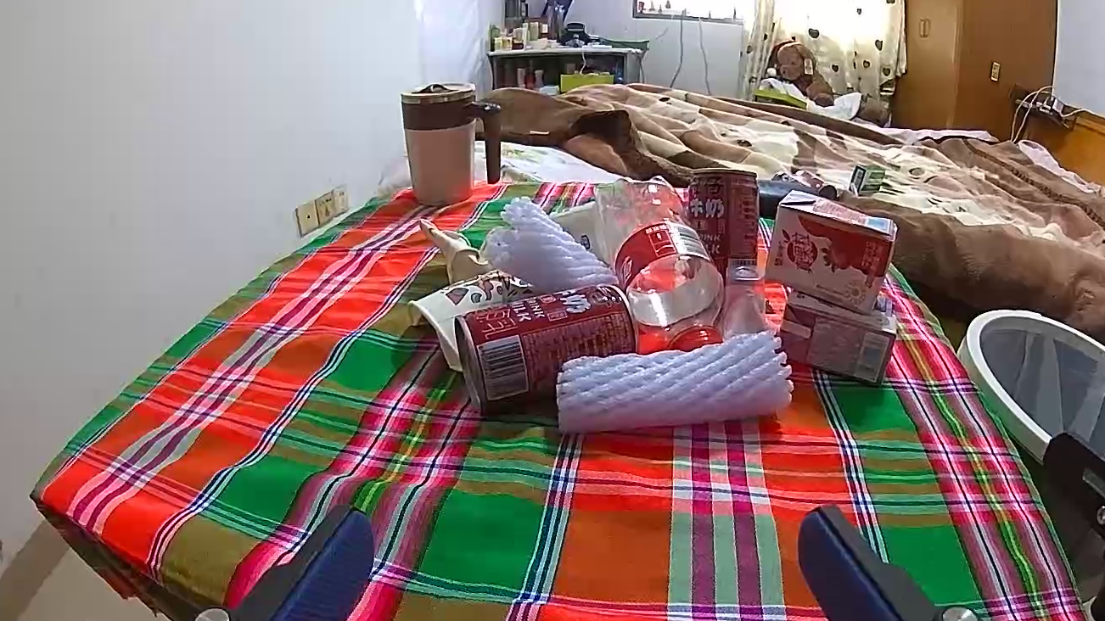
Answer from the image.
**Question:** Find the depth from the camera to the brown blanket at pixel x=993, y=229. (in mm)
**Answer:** 680 millimetres.

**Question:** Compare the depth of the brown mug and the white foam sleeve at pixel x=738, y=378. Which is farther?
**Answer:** The brown mug.

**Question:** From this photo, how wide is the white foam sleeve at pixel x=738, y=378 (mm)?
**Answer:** 36 millimetres.

